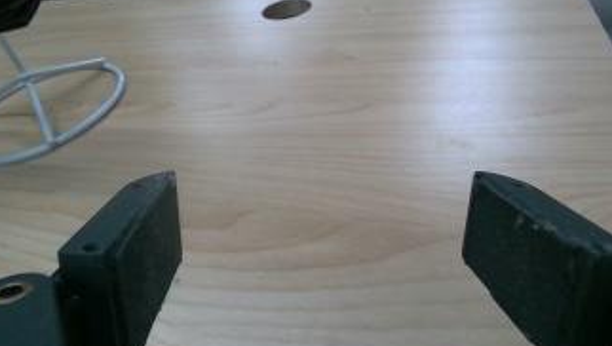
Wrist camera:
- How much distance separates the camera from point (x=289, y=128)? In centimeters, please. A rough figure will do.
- 26cm
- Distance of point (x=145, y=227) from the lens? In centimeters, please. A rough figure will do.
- 8cm
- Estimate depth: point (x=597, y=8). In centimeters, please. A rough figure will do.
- 164cm
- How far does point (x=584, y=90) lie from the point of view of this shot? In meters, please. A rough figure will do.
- 0.25m
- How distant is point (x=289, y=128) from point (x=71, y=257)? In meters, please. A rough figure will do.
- 0.20m
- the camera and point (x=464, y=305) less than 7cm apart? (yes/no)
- no
